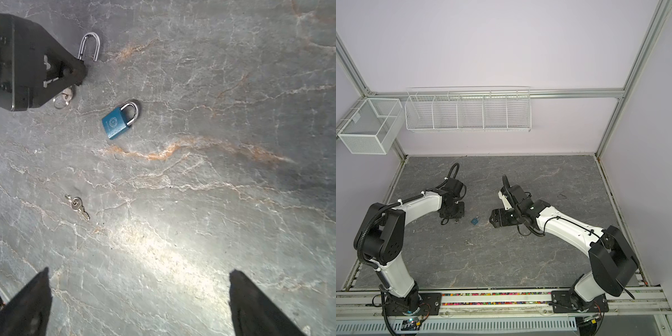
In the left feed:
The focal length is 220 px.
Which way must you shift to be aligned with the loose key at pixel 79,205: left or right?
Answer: My answer: left.
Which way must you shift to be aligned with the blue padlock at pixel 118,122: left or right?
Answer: My answer: left.
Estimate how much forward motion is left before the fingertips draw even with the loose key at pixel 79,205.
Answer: It's 15.2cm.
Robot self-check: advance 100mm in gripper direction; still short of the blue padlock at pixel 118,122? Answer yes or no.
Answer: yes
